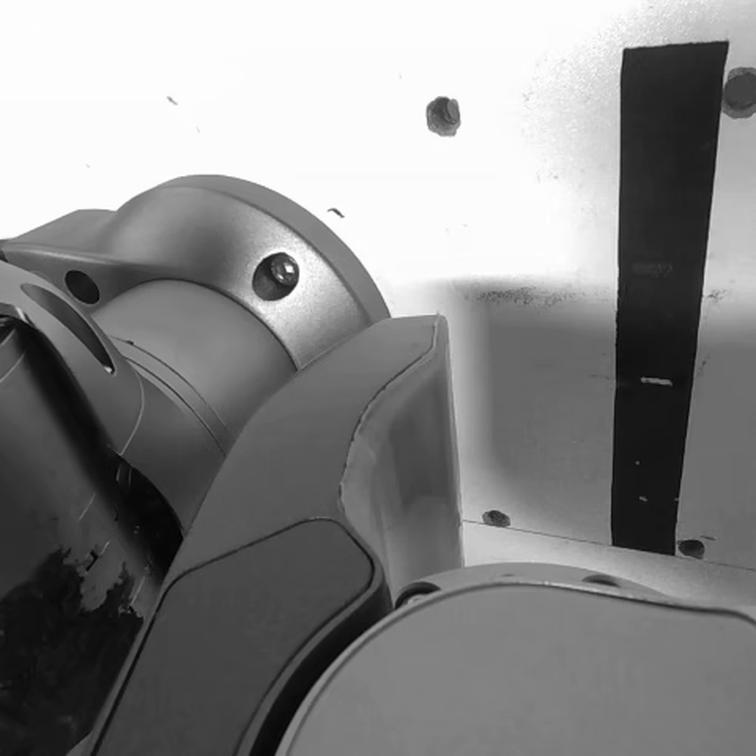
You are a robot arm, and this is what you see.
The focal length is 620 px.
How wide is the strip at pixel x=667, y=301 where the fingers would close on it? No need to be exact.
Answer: About 20 millimetres.
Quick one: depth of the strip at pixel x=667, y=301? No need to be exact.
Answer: About 152 millimetres.
